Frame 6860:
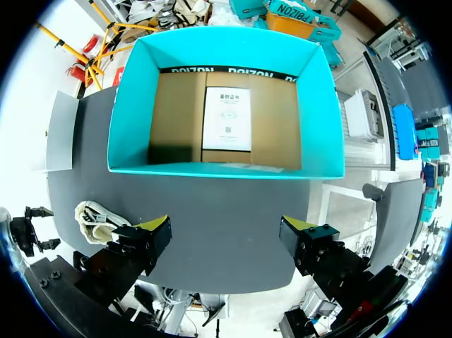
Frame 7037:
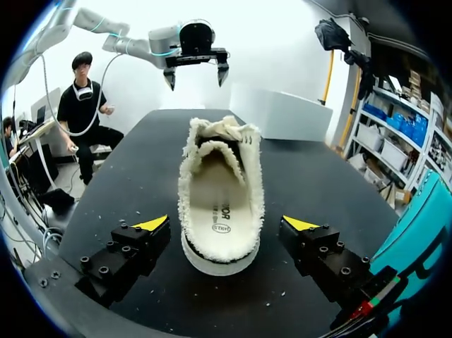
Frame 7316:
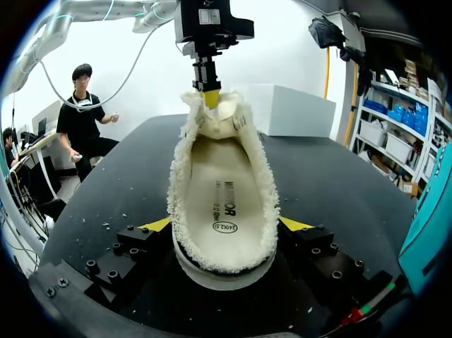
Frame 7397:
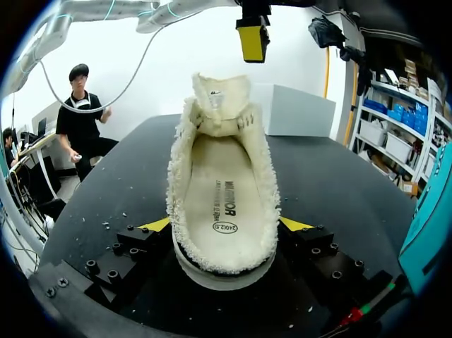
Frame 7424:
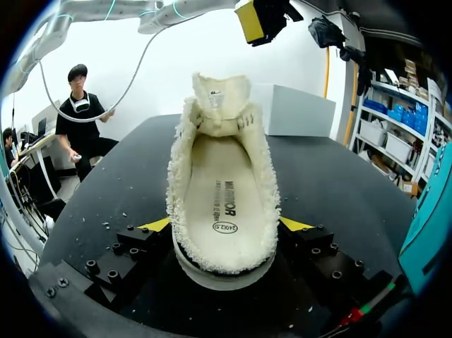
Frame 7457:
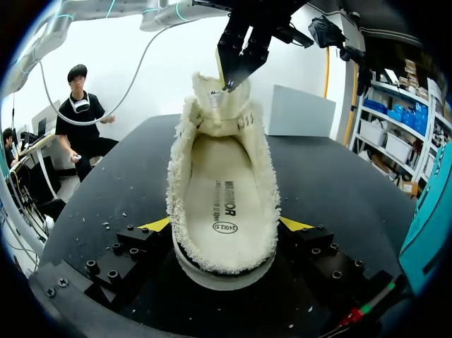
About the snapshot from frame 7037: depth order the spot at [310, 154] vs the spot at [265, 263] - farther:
The spot at [310, 154]
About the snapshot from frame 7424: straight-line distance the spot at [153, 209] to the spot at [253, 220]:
104 millimeters
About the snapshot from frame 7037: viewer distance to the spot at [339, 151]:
1601 millimeters
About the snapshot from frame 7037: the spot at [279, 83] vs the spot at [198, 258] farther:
The spot at [279, 83]
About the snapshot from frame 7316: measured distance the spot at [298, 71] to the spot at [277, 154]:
1572 millimeters
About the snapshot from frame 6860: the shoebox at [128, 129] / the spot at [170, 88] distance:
174 millimeters
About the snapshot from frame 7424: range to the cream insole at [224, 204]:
115 millimeters
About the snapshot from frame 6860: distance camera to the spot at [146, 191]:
346 millimeters
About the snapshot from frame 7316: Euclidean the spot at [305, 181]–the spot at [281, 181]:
41 millimeters
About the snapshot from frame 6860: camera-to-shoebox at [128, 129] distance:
241 millimeters
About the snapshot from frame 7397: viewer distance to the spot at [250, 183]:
119 millimeters
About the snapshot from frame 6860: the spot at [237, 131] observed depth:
344 millimeters
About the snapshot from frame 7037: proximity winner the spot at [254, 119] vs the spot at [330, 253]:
The spot at [330, 253]
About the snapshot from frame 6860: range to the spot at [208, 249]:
351 millimeters
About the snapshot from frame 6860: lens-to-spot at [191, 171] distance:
204 millimeters
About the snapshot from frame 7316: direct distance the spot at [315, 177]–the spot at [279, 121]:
219 millimeters
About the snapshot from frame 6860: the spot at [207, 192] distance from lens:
349 millimeters
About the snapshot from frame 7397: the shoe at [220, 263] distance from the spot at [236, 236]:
23 millimeters
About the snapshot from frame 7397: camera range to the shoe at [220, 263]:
66 millimeters
